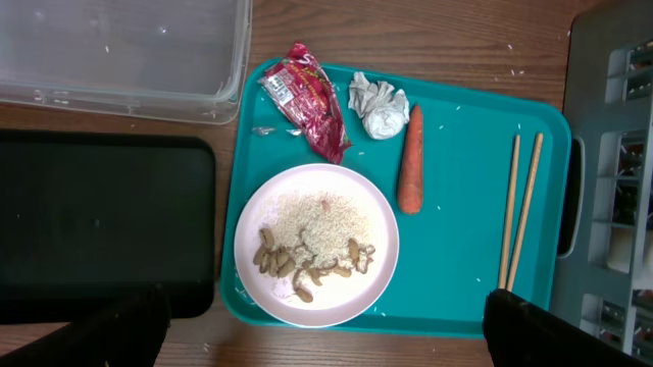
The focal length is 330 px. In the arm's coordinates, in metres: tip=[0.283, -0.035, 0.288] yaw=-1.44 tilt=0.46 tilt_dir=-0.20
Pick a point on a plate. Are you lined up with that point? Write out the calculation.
Plate: pixel (345, 295)
Where the gripper would land: (286, 208)
Error right in the picture ≈ 0.070 m
Error up in the picture ≈ -0.102 m
Picture right, in the arm's axes = (cos(yaw), sin(yaw)) = (cos(-1.44), sin(-1.44)) = (0.130, -0.991)
Picture up, in the arm's axes = (-sin(yaw), cos(yaw)) = (0.991, 0.130)
Move = error right * picture right + error up * picture up = 0.070 * (0.130, -0.991) + (-0.102) * (0.991, 0.130) = (-0.092, -0.083) m
New position = tip + move = (0.283, -0.035) + (-0.092, -0.083) = (0.191, -0.118) m
Length of the move = sqrt((-0.092)^2 + (-0.083)^2) = 0.124 m
Lined up (within 0.02 m)? 0.124 >= 0.02, so no
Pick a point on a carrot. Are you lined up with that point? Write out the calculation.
Carrot: pixel (411, 174)
Where the gripper would land: (286, 208)
Error right in the picture ≈ 0.143 m
Error up in the picture ≈ 0.041 m
Picture right, in the arm's axes = (cos(yaw), sin(yaw)) = (cos(-1.44), sin(-1.44)) = (0.130, -0.991)
Picture up, in the arm's axes = (-sin(yaw), cos(yaw)) = (0.991, 0.130)
Move = error right * picture right + error up * picture up = 0.143 * (0.130, -0.991) + 0.041 * (0.991, 0.130) = (0.059, -0.136) m
New position = tip + move = (0.283, -0.035) + (0.059, -0.136) = (0.342, -0.171) m
Length of the move = sqrt(0.059^2 + (-0.136)^2) = 0.148 m
Lined up (within 0.02 m)? 0.148 >= 0.02, so no
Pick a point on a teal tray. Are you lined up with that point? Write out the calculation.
Teal tray: pixel (432, 301)
Where the gripper would land: (286, 208)
Error right in the picture ≈ 0.183 m
Error up in the picture ≈ -0.118 m
Picture right, in the arm's axes = (cos(yaw), sin(yaw)) = (cos(-1.44), sin(-1.44)) = (0.130, -0.991)
Picture up, in the arm's axes = (-sin(yaw), cos(yaw)) = (0.991, 0.130)
Move = error right * picture right + error up * picture up = 0.183 * (0.130, -0.991) + (-0.118) * (0.991, 0.130) = (-0.093, -0.197) m
New position = tip + move = (0.283, -0.035) + (-0.093, -0.197) = (0.190, -0.232) m
Length of the move = sqrt((-0.093)^2 + (-0.197)^2) = 0.218 m
Lined up (within 0.02 m)? 0.218 >= 0.02, so no
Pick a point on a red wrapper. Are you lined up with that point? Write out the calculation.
Red wrapper: pixel (296, 82)
Where the gripper would land: (286, 208)
Error right in the picture ≈ 0.010 m
Error up in the picture ≈ 0.142 m
Picture right, in the arm's axes = (cos(yaw), sin(yaw)) = (cos(-1.44), sin(-1.44)) = (0.130, -0.991)
Picture up, in the arm's axes = (-sin(yaw), cos(yaw)) = (0.991, 0.130)
Move = error right * picture right + error up * picture up = 0.010 * (0.130, -0.991) + 0.142 * (0.991, 0.130) = (0.142, 0.009) m
New position = tip + move = (0.283, -0.035) + (0.142, 0.009) = (0.425, -0.026) m
Length of the move = sqrt(0.142^2 + 0.009^2) = 0.142 m
Lined up (within 0.02 m)? 0.142 >= 0.02, so no
